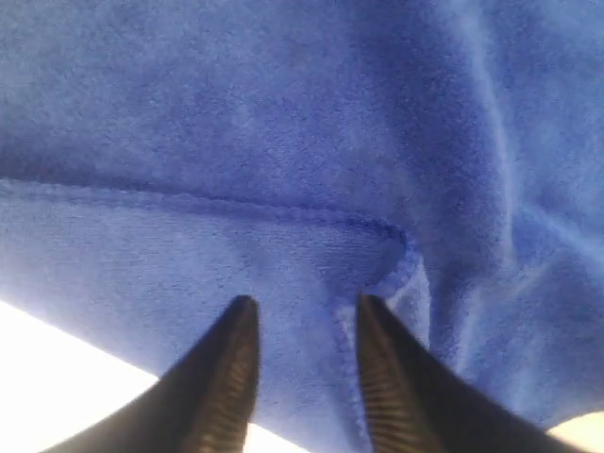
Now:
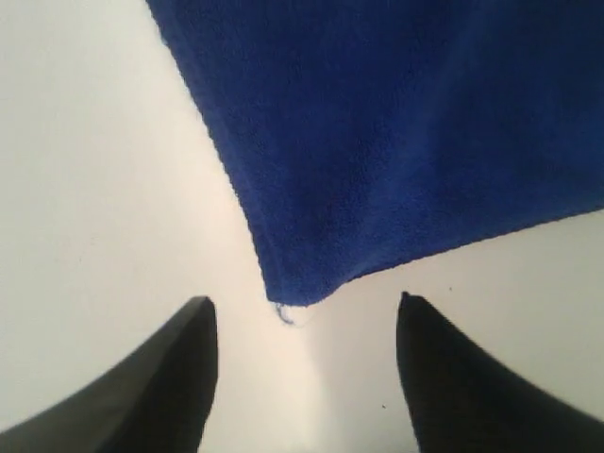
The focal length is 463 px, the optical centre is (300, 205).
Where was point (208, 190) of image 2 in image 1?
out of view
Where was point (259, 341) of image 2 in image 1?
out of view
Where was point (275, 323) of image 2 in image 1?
out of view
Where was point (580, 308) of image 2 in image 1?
out of view
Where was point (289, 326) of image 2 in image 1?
out of view
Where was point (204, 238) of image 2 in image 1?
out of view
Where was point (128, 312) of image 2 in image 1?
out of view
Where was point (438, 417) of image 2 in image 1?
on the gripper
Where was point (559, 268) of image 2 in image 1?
out of view
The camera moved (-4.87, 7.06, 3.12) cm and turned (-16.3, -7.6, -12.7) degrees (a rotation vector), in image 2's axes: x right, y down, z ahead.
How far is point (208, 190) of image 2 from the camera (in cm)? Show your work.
Match in image 1: out of view, so can't triangulate
Depth ≈ 17.1 cm
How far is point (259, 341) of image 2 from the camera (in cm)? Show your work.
Match in image 1: out of view, so can't triangulate
Depth ≈ 20.2 cm
